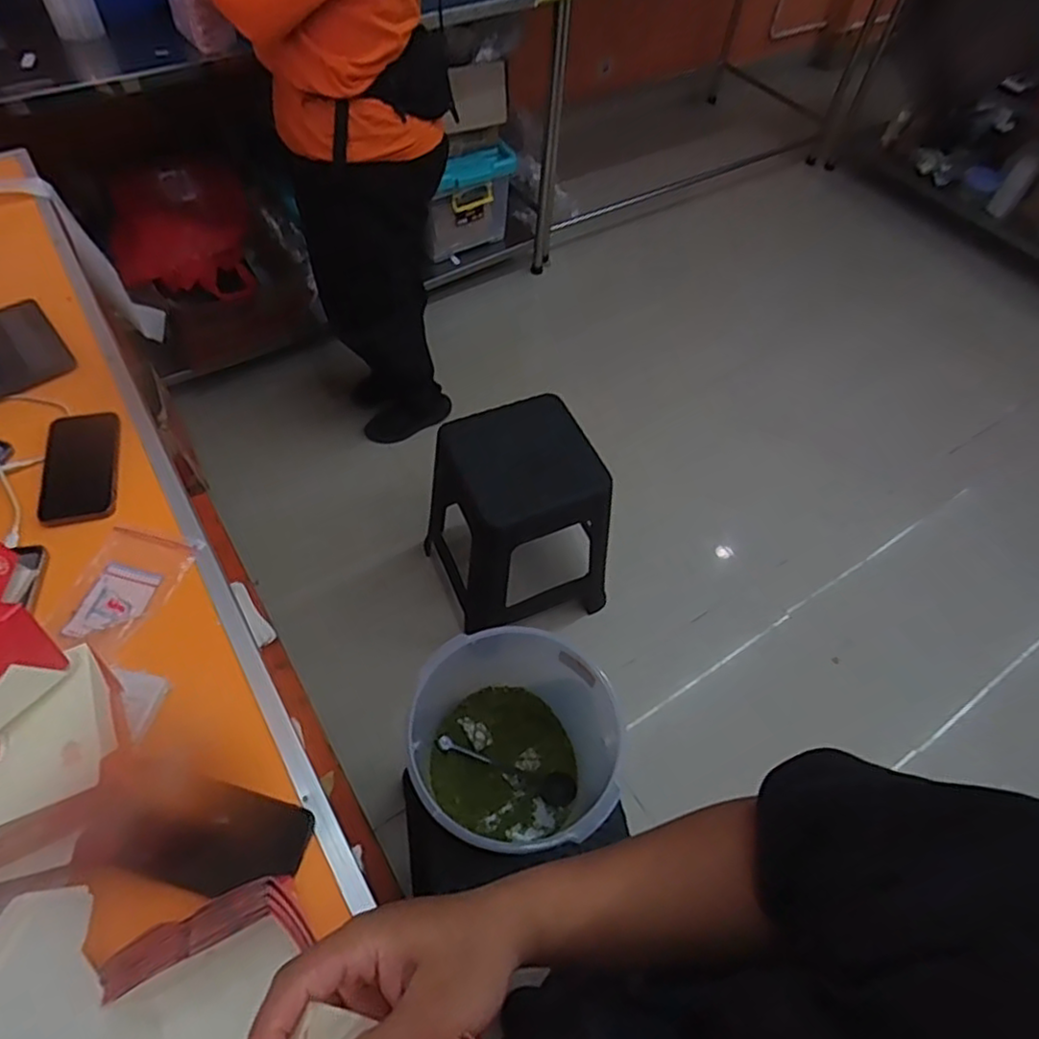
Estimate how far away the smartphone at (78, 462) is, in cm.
74.1
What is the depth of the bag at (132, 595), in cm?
67.4
